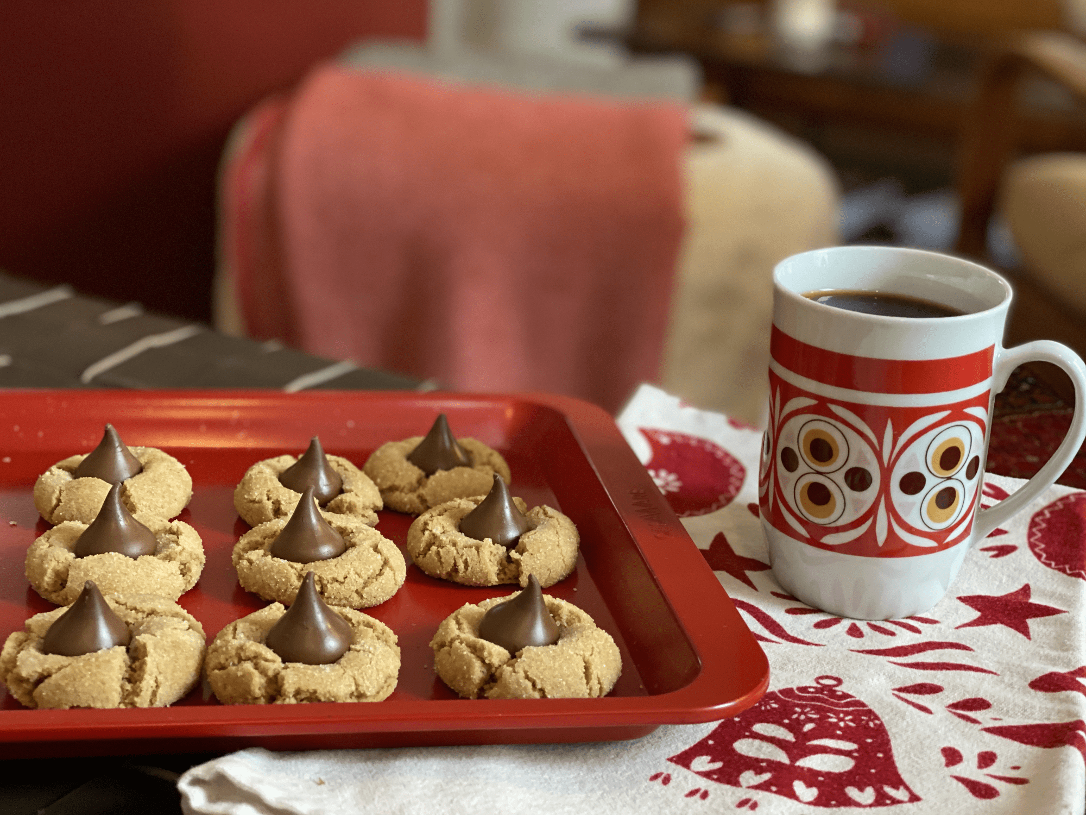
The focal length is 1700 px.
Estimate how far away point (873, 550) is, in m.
0.557
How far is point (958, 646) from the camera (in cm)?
55.6
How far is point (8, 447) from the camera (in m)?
0.666
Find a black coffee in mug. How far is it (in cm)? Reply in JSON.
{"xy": [882, 303], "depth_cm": 58.0}
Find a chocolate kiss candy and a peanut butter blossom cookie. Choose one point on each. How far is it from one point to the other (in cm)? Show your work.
Chocolate kiss candy: pixel (309, 629), depth ≈ 51.1 cm
Peanut butter blossom cookie: pixel (304, 654), depth ≈ 50.9 cm
Gap in the image plane ≈ 0.7 cm
Depth gap = 51.1 - 50.9 = 0.2 cm
Straight-line distance = sqrt(gap in the image plane^2 + depth gap^2) = sqrt(0.7^2 + 0.2^2) = 0.7 cm
